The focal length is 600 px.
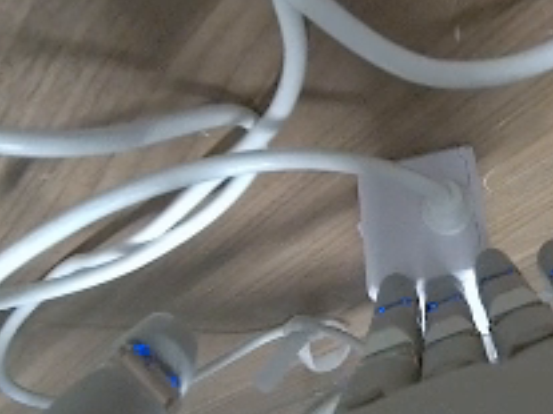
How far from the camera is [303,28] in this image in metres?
0.12

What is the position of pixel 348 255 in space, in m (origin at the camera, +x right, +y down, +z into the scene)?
(0.028, 0.017, 0.223)

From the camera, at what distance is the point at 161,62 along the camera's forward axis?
135mm

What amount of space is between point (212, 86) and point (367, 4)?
4.0cm

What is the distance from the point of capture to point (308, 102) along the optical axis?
0.15 metres

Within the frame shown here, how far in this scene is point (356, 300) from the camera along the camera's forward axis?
10.29 inches

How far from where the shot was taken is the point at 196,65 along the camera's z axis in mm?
136

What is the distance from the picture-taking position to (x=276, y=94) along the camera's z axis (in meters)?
0.14

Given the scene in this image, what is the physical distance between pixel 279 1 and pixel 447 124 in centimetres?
6.2

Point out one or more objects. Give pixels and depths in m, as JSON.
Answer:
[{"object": "small white square power adapter", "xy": [410, 223], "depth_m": 0.141}]

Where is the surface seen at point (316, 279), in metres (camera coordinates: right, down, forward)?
(0.018, 0.027, 0.242)

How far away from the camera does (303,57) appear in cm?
12.6

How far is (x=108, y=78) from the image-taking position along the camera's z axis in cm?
14.0

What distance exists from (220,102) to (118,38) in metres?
0.02
